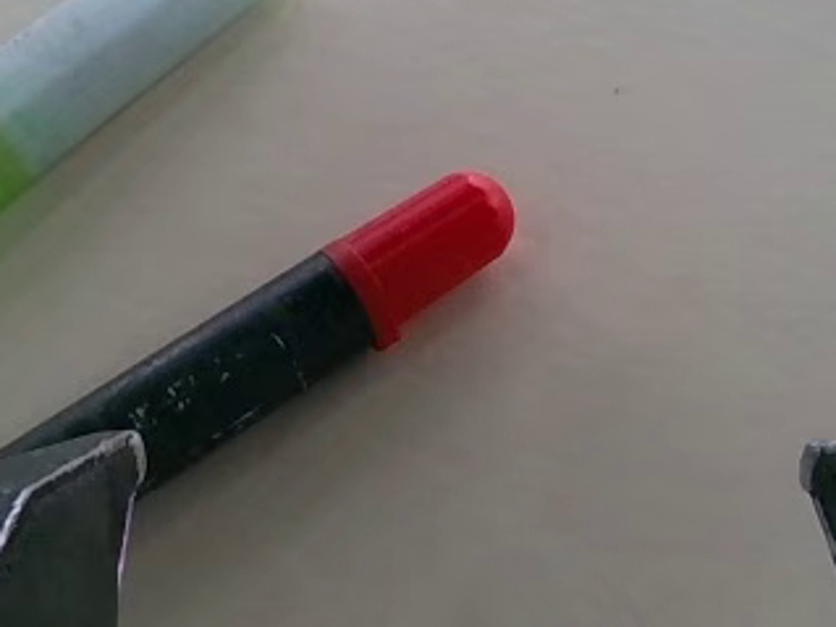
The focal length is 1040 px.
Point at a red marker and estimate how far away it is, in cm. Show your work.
Position in the image: (255, 355)
Edge pixels: (132, 369), (190, 463)
Size in the image = √((190 − 132)² + (463 − 369)²) = 110 px
Physical size ≈ 1.8 cm
Depth = focal length × physical size ÷ size in the image = 1040 × 1.8 ÷ 110 = 17.0 cm
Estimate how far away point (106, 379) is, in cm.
17.3
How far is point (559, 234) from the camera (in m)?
0.177
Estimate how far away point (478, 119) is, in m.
0.194
